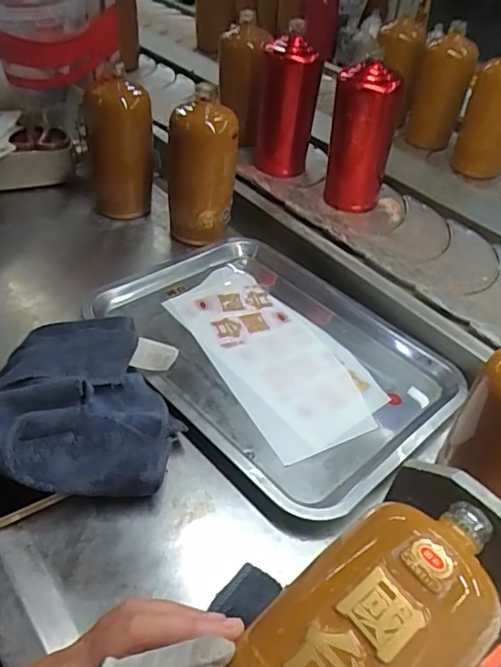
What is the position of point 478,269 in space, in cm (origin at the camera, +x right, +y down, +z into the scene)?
(28.9, -8.2, 68.1)

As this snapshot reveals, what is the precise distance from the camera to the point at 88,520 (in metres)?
0.409

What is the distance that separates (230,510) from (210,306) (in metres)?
0.257

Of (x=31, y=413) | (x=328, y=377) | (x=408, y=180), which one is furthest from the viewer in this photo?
(x=408, y=180)

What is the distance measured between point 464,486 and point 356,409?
0.733 feet

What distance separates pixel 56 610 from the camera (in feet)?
1.175

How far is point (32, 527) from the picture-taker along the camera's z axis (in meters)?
0.403

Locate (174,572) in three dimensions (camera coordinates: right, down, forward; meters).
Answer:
(-0.054, 0.171, 0.384)

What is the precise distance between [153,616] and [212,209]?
1.660 feet

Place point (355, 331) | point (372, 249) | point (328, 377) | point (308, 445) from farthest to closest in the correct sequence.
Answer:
point (372, 249)
point (355, 331)
point (328, 377)
point (308, 445)

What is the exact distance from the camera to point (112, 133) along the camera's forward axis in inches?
28.64

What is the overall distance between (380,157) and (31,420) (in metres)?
0.584

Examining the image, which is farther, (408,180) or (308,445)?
(408,180)

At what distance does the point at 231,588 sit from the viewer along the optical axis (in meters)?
0.341

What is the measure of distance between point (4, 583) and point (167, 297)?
34.5 centimetres

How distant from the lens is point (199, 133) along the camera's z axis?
2.161 ft

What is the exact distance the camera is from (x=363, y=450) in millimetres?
490

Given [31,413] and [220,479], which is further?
[220,479]

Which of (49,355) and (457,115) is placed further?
(457,115)

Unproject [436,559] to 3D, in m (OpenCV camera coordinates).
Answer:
(0.087, 0.106, 0.250)

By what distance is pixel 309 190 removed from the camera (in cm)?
83.5

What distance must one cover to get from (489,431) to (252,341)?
11.06 inches

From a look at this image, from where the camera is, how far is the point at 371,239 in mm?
716
